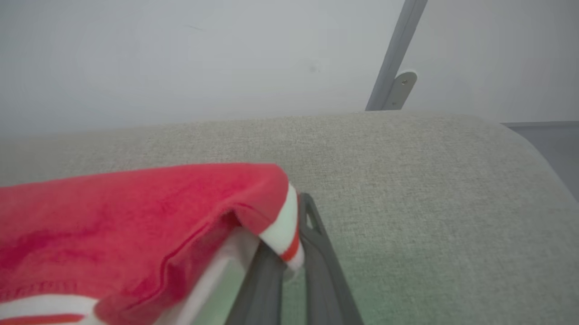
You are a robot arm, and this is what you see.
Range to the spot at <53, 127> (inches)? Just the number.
13.2
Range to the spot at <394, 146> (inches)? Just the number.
9.1
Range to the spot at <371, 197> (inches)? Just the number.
7.6
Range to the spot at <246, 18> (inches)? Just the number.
10.2
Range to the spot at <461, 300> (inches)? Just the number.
5.9
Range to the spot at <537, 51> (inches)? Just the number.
16.6
